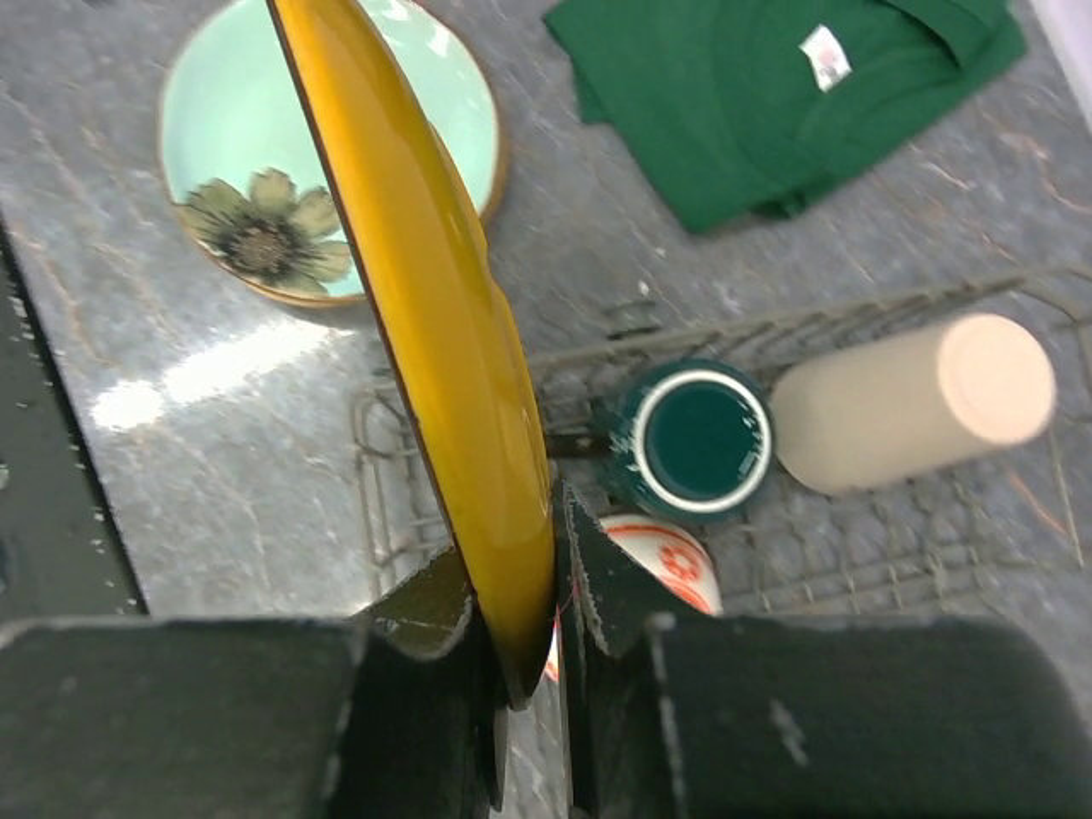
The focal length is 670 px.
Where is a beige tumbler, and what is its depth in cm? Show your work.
Location: (889, 410)
Endpoints: (893, 337), (931, 468)
Size in pixels = sqrt((931 - 893)^2 + (468 - 337)^2) = 136 px
Real size: about 6.7 cm
Depth = focal length * real size / size in pixels = 670 * 6.7 / 136 = 33.0 cm
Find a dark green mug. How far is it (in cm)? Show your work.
Location: (688, 430)
Endpoints: (610, 452), (772, 431)
Size in pixels = sqrt((772 - 610)^2 + (452 - 431)^2) = 163 px
Real size: about 8.1 cm
Depth = focal length * real size / size in pixels = 670 * 8.1 / 163 = 33.3 cm
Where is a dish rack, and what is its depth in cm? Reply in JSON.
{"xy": [927, 545], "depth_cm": 43.0}
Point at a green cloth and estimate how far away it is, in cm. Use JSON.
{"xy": [707, 86], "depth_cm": 42.2}
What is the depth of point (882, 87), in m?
0.44
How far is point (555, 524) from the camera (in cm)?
12.0
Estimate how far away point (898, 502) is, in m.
0.43
